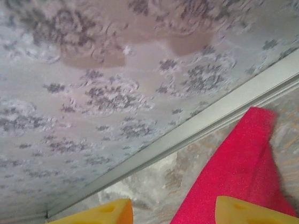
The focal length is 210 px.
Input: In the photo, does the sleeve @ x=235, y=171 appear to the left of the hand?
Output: No
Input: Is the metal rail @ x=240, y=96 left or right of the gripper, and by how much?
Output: Right: 7 cm
